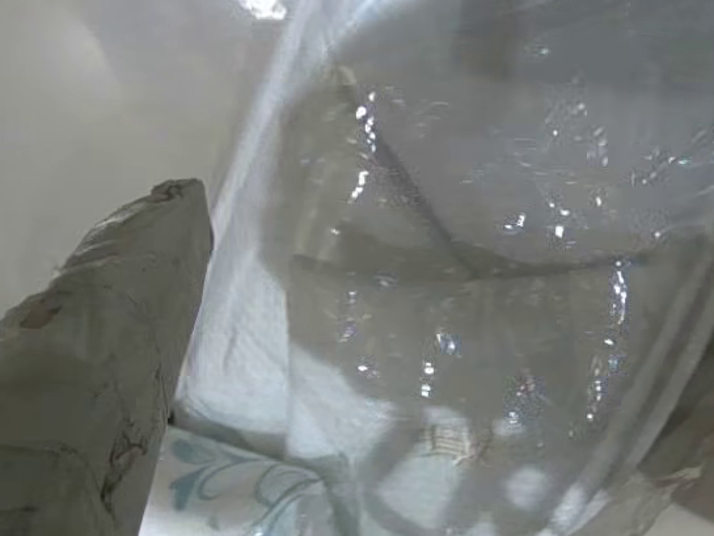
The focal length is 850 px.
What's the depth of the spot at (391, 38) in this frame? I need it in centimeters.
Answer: Somewhere near 16.8 centimeters.
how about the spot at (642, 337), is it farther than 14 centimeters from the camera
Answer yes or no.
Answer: Yes
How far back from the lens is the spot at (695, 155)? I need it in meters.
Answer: 0.155 meters from the camera.
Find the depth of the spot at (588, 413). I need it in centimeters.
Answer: Its depth is about 18.3 centimeters.
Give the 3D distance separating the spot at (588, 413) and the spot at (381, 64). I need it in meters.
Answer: My estimate is 0.088 meters.
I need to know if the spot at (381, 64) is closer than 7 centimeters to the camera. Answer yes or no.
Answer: No
